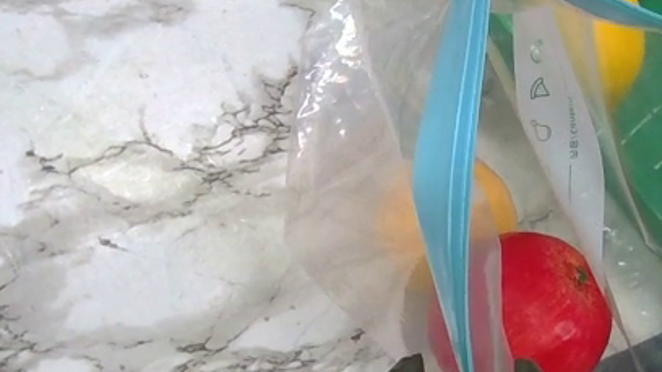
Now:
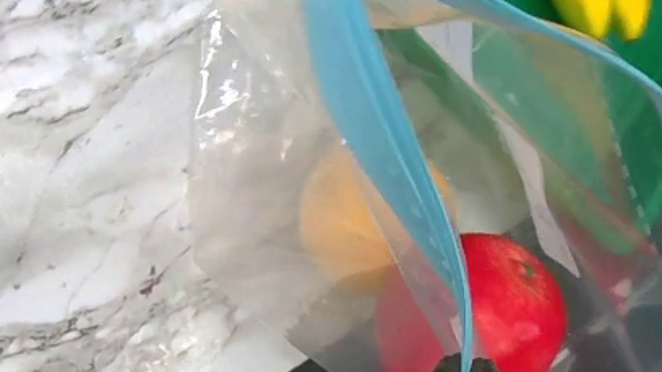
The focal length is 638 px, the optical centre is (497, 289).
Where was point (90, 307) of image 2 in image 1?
[312, 344]
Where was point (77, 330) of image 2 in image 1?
[300, 361]
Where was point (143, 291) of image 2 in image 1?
[353, 337]
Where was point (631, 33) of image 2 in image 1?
out of view
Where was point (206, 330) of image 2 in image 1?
out of view
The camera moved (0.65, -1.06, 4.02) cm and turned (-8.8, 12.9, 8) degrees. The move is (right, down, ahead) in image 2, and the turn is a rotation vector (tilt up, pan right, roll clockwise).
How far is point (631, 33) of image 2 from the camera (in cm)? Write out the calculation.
In image 1: out of view, so can't triangulate
Estimated depth ≈ 36.2 cm
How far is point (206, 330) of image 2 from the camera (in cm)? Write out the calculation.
In image 1: out of view, so can't triangulate
Estimated depth ≈ 31.7 cm
